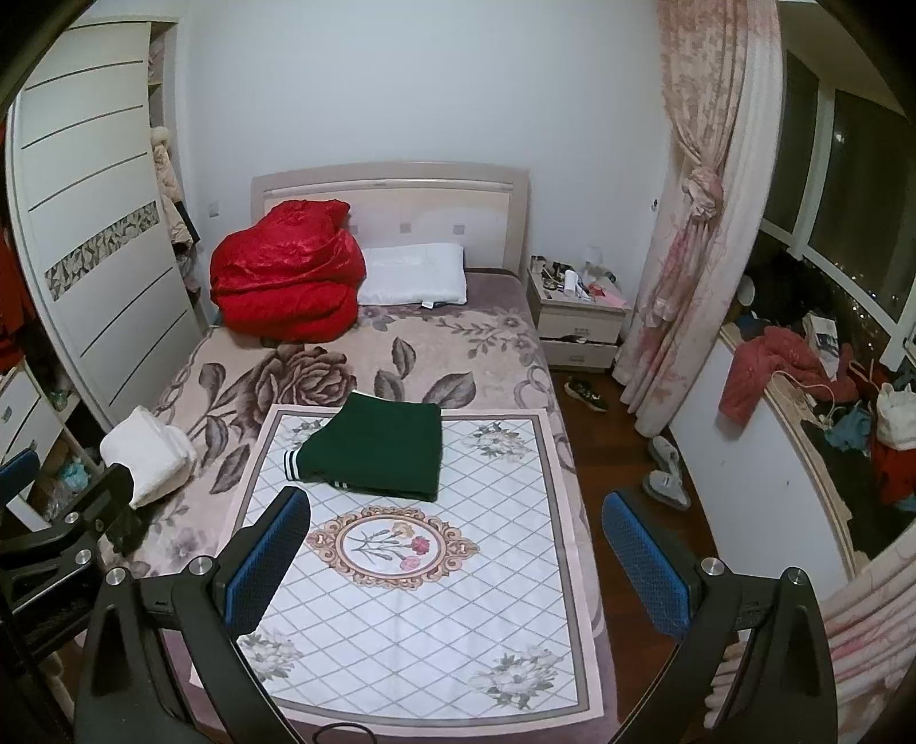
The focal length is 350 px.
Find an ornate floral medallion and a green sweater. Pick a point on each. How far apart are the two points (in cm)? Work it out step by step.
Ornate floral medallion: at (379, 546), depth ≈ 71.5 cm
Green sweater: at (376, 445), depth ≈ 87.4 cm
Difference in the image plane ≈ 21.0 cm
Depth difference = 87.4 - 71.5 = 15.9 cm
Distance = sqrt(difference in the image plane^2 + depth difference^2) = sqrt(21.0^2 + 15.9^2) = 26.3 cm
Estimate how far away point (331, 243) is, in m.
1.204
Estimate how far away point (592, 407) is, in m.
1.681
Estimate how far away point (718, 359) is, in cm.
116.3
